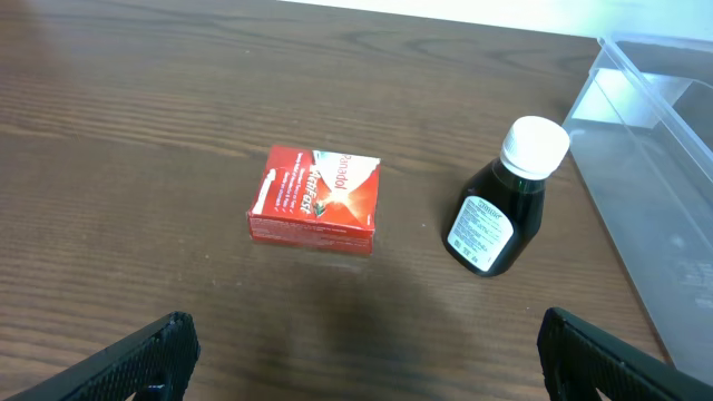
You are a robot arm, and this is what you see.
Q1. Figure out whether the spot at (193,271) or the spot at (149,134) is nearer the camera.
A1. The spot at (193,271).

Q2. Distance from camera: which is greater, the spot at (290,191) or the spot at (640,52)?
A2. The spot at (640,52).

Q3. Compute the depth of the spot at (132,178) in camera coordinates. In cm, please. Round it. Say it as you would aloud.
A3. Twenty-nine centimetres.

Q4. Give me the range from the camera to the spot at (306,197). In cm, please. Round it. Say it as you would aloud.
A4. Twenty-five centimetres.

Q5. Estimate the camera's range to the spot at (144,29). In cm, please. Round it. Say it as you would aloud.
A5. Forty-five centimetres.

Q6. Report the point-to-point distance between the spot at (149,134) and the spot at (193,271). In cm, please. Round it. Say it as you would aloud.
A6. Sixteen centimetres.

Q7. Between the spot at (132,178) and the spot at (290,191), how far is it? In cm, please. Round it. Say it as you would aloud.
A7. Fourteen centimetres.

